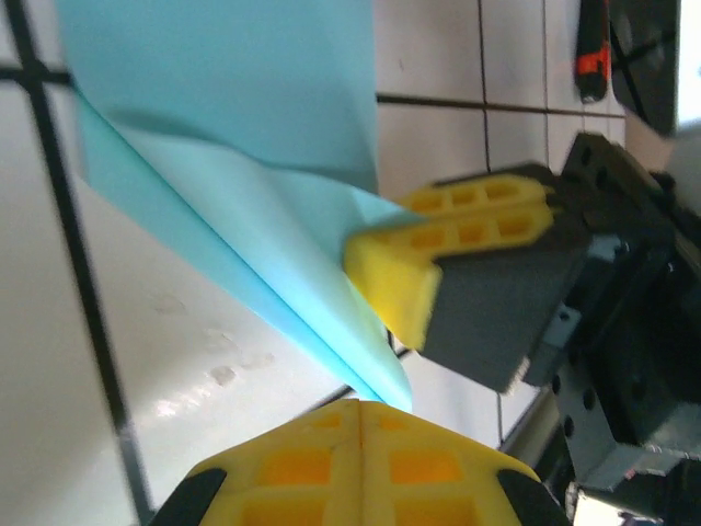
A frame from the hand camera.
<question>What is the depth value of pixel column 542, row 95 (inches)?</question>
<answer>11.5</answer>
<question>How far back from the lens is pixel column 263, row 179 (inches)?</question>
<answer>4.6</answer>
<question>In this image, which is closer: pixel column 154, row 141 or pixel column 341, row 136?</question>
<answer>pixel column 154, row 141</answer>
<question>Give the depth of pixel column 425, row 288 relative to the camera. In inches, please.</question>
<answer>4.6</answer>
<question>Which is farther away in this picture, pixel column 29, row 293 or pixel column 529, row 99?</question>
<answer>pixel column 529, row 99</answer>
